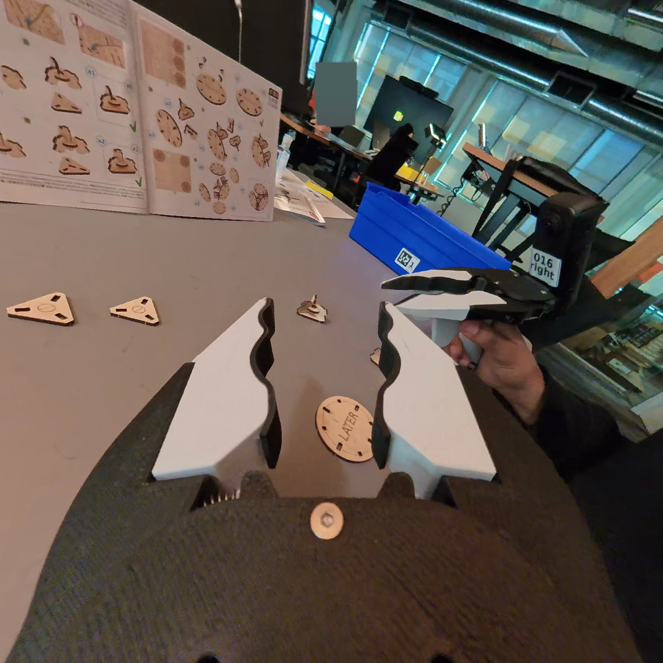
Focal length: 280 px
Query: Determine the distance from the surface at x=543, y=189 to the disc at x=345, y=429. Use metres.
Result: 1.68m
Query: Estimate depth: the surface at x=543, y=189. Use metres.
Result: 1.33m
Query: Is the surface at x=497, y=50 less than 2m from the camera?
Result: Nope
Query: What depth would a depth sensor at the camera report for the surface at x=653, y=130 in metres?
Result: 3.99m
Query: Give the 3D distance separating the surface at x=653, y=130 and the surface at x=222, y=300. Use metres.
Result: 6.67m
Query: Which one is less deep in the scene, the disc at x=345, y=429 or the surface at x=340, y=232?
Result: The disc at x=345, y=429
